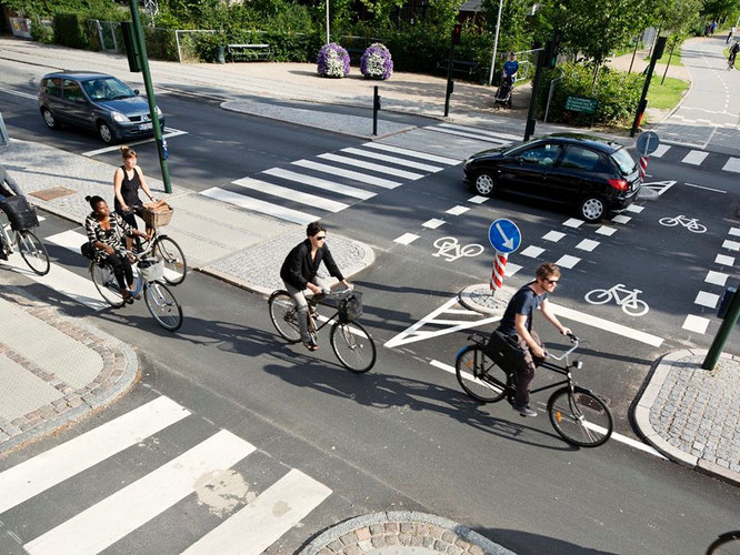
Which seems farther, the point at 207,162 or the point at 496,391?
the point at 207,162

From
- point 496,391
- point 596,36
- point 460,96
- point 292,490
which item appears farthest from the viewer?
point 460,96

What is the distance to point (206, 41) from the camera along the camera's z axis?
32750 mm

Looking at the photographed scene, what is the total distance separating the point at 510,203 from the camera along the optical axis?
13.2 metres

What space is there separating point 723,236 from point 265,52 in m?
30.0

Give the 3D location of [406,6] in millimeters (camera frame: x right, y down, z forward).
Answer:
(3181, -23932, 47938)

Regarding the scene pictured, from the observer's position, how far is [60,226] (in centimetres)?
1110

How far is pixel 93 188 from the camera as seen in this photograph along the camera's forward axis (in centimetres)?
1311

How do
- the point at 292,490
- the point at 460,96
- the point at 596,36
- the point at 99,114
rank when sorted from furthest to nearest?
the point at 460,96
the point at 596,36
the point at 99,114
the point at 292,490

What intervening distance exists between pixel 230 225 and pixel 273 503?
7.26 meters

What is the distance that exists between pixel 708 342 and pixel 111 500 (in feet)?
26.6

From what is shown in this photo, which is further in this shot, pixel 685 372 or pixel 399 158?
pixel 399 158

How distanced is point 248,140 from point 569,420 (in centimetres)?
1435

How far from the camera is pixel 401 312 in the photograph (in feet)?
28.1

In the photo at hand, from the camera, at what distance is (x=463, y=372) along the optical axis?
273 inches

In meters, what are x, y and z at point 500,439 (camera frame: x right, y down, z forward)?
(1.46, 1.81, 6.09)

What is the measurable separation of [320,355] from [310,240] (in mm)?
1735

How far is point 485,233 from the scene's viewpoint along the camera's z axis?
37.8ft

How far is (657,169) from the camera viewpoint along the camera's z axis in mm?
16406

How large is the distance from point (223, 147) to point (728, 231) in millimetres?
13683

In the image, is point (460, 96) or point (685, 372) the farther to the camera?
point (460, 96)

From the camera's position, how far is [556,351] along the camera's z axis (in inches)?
307

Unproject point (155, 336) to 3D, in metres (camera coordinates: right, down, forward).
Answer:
(-3.05, 0.84, 7.73)
